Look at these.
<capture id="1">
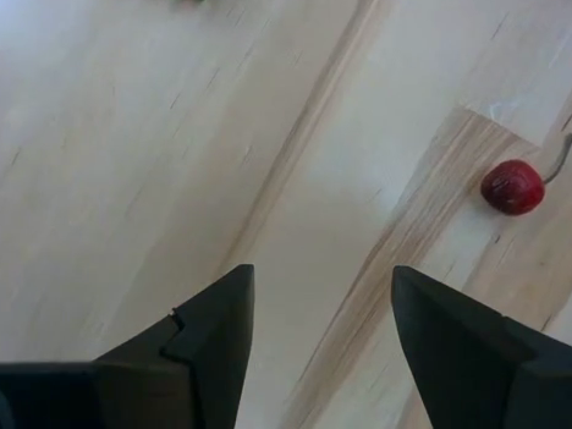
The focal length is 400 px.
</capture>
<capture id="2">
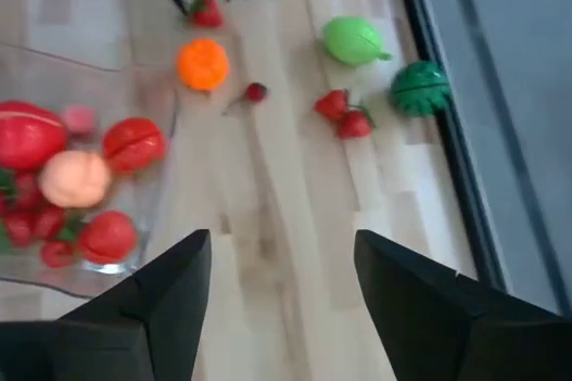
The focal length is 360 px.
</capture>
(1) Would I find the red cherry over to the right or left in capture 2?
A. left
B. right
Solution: A. left
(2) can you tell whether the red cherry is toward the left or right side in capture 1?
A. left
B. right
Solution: B. right
